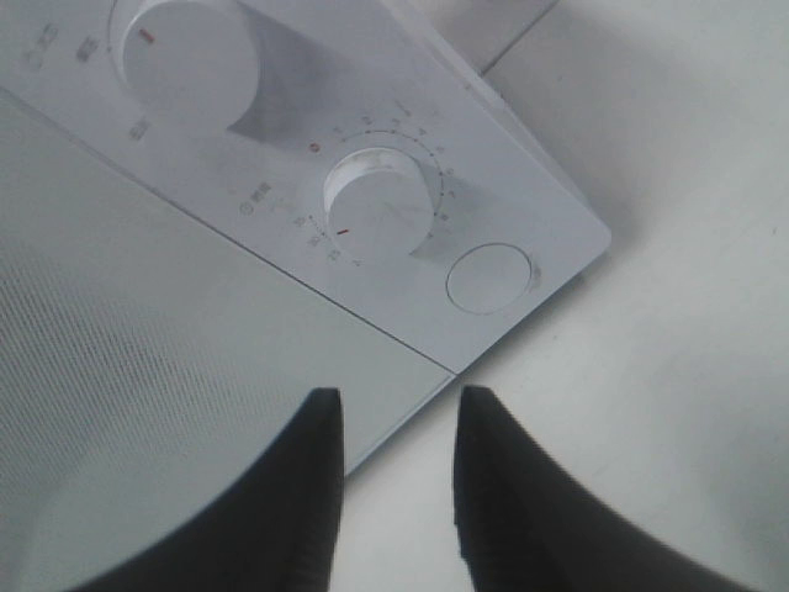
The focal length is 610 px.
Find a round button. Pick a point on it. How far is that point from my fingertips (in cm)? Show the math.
Where the fingertips would meet: pixel (395, 433), depth ≈ 12.0 cm
Round button: pixel (488, 276), depth ≈ 24.8 cm
Ahead = object depth - fingertip depth = 24.8 - 12.0 = 12.8 cm
Right of the fingertips ≈ 3.8 cm
Down from the fingertips ≈ -3.0 cm
Total distance = √(ahead² + right² + down²) = √(12.8² + 3.8² + (-3.0)²) = 13.7 cm
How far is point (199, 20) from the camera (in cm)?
16.3
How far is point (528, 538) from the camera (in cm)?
7.1
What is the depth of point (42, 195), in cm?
20.0
